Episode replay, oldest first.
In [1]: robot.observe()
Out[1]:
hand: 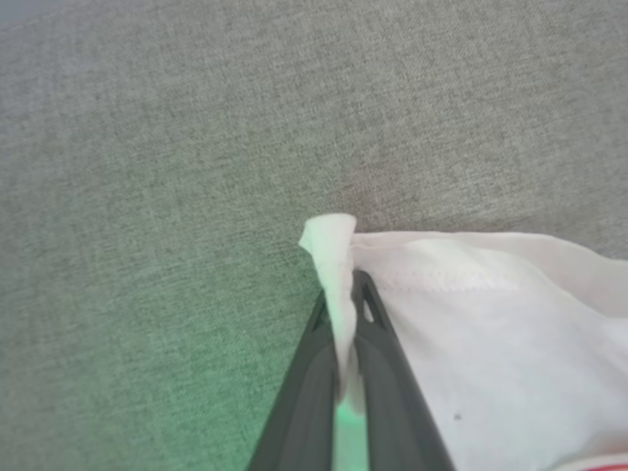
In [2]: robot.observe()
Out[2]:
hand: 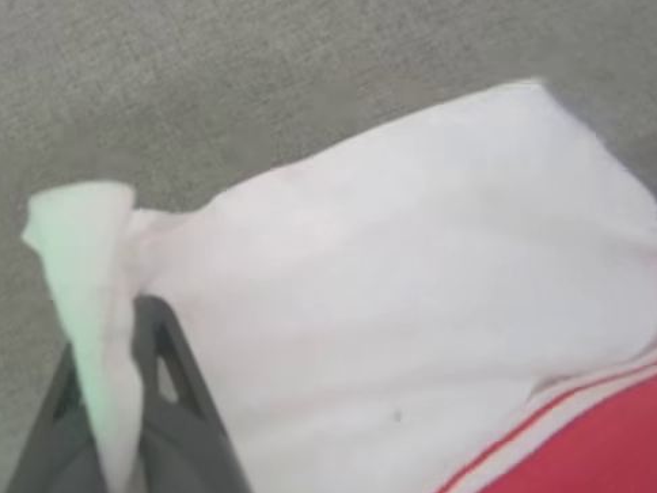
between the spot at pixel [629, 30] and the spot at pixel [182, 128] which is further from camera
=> the spot at pixel [629, 30]
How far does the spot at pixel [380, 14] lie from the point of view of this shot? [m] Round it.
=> 0.24 m
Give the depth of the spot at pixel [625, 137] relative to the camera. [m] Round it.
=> 0.25 m
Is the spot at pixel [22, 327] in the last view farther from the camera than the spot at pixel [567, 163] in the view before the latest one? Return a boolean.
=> true
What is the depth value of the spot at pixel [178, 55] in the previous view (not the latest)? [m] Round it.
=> 0.12 m
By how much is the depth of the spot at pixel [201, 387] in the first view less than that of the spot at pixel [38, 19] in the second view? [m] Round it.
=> 0.09 m
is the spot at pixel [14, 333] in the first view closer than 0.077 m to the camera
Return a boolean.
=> false
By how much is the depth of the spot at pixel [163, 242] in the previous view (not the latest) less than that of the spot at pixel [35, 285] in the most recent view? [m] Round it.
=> 0.08 m
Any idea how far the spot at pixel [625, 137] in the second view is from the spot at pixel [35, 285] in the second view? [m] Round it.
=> 0.20 m
